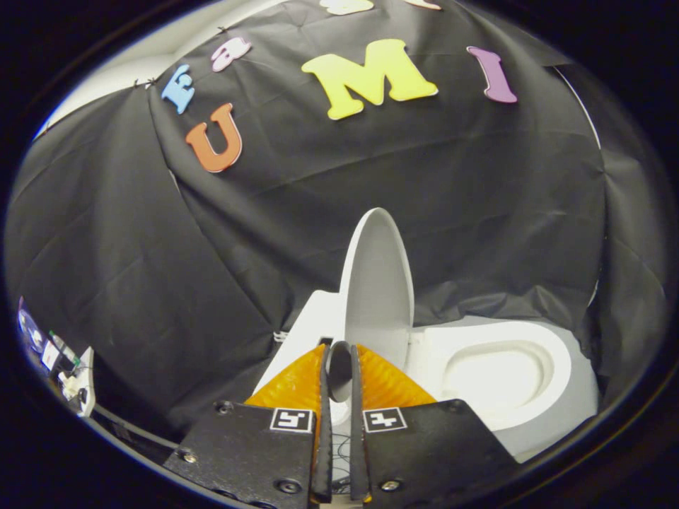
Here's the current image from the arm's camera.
1. Please report the distance between the lens and the surface at 220,113.
Options: 33 cm | 72 cm
72 cm
2. For my depth test, please say which of the surface at 193,220 and the oval seat at pixel 500,371 is the farther object.
Options: the surface at 193,220 | the oval seat at pixel 500,371
the surface at 193,220
3. Tell me whether the surface at 456,335 is closer to the camera than the surface at 390,117.
Options: No | Yes
Yes
4. what depth is the surface at 511,302 at
Options: 56 cm | 20 cm | 34 cm | 94 cm
94 cm
5. The surface at 532,254 is how far from the camera?
Options: 76 cm | 114 cm
76 cm
6. how far away is the surface at 228,186 from the camera in this shot
Options: 892 cm | 204 cm | 97 cm | 426 cm
97 cm
